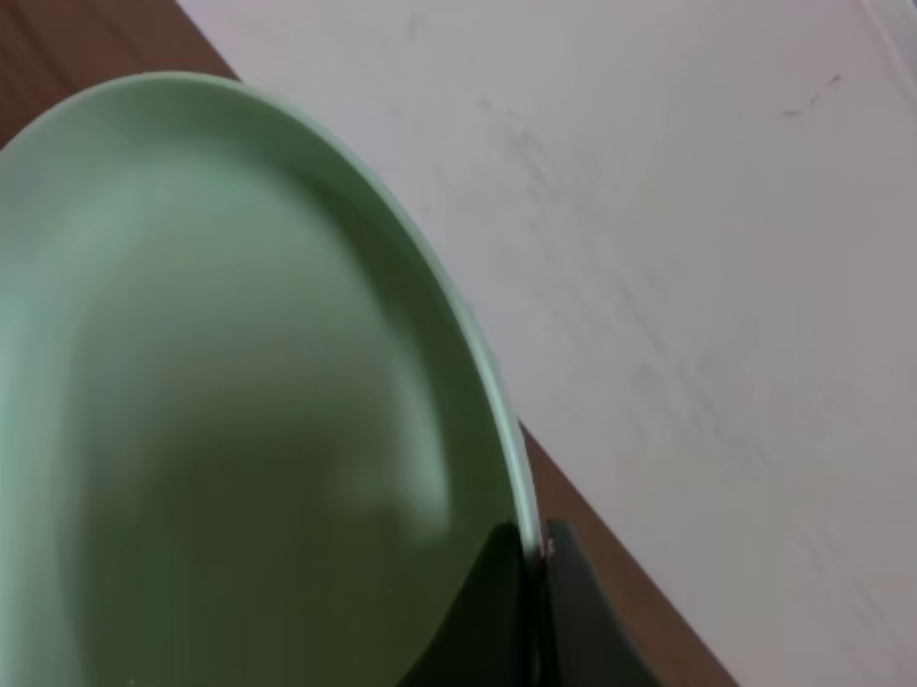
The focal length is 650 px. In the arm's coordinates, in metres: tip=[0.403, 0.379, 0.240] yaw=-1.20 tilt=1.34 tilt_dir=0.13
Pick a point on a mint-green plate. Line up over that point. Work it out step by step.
Mint-green plate: at (209, 475)
Going straight down, the gripper lands at: (321, 659)
Error right in the image ≈ -0.027 m
Error up in the image ≈ 0.033 m
Image right, in the arm's axes = (cos(yaw), sin(yaw)) = (cos(-1.20), sin(-1.20)) = (0.362, -0.932)
Image up, in the arm's axes = (-sin(yaw), cos(yaw)) = (0.932, 0.362)
Move = error right × image right + error up × image up = -0.027 × (0.362, -0.932) + 0.033 × (0.932, 0.362) = (0.021, 0.037) m
Goal = tip + move = (0.403, 0.379) + (0.021, 0.037) = (0.424, 0.416) m
Length of the move = √(0.021² + 0.037²) = 0.043 m
Lined up before the move (within 0.02 m)? 0.043 ≥ 0.02, so no
